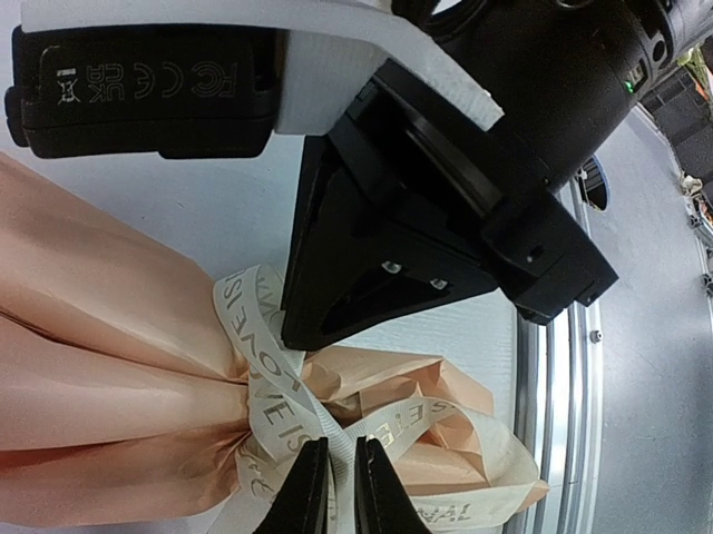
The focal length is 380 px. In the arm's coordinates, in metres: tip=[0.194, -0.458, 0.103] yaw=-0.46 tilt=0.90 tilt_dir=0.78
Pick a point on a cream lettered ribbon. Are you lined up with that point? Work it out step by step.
Cream lettered ribbon: at (287, 416)
Spot straight below the gripper: (276, 430)
Offset right in the image ≈ -0.011 m, ignoring height (the point only appears right of the landing spot because of the viewpoint)
Offset up in the image ≈ 0.008 m
Image right, in the arm's axes = (cos(yaw), sin(yaw)) = (cos(-0.46), sin(-0.46)) = (0.896, -0.444)
Image up, in the arm's axes = (-sin(yaw), cos(yaw)) = (0.444, 0.896)
Move = offset right × image right + offset up × image up = -0.011 × (0.896, -0.444) + 0.008 × (0.444, 0.896) = (-0.006, 0.012) m
New position = tip + move = (0.194, -0.458) + (-0.006, 0.012) = (0.188, -0.446) m
Distance to move = √((-0.006)² + 0.012²) = 0.013 m
Lined up (within 0.02 m)? 0.013 < 0.02, so yes
